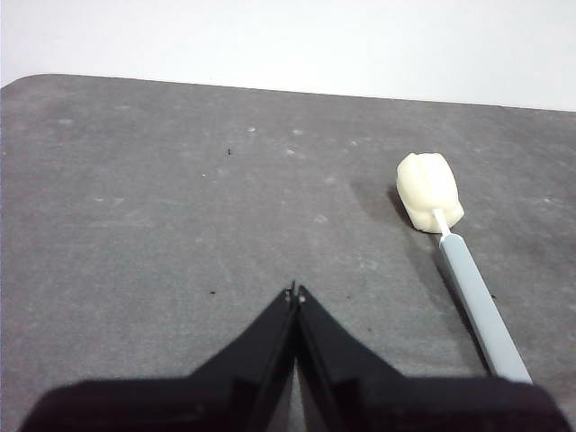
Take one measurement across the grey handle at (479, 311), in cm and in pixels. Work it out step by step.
True size ≈ 1.9 cm
Opposite edges: (469, 317), (494, 305)
Size in the image = sqrt((494 - 469)^2 + (317 - 305)^2) = 28 px
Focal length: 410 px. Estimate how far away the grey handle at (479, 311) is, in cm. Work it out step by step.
Depth = focal length * true size / size in the image = 410 * 1.9 / 28 = 27.8 cm
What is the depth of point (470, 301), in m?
0.293
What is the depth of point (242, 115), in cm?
60.2
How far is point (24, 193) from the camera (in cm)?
37.5
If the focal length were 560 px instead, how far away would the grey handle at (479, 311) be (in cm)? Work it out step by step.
Depth = focal length * true size / size in the image = 560 * 1.9 / 28 = 38.0 cm
